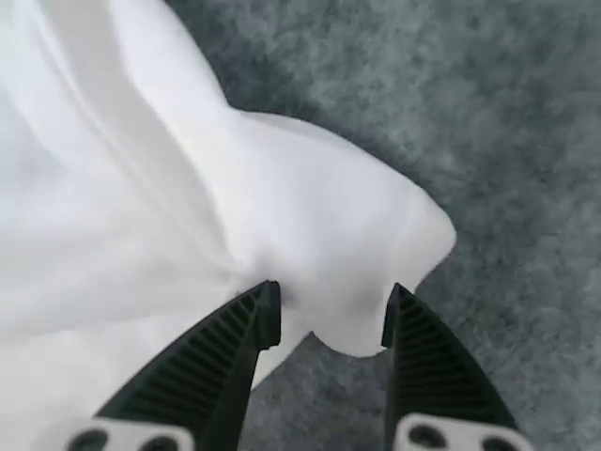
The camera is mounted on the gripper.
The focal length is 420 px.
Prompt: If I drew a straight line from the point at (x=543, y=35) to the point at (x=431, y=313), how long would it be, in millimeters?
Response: around 95 mm

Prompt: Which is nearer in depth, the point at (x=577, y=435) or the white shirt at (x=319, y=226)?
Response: the white shirt at (x=319, y=226)

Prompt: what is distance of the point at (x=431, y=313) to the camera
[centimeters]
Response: around 11.1 cm

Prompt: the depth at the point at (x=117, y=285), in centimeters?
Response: around 12.5 cm

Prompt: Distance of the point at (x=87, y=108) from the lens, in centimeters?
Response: around 10.9 cm

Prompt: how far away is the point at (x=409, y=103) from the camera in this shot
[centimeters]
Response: around 13.1 cm

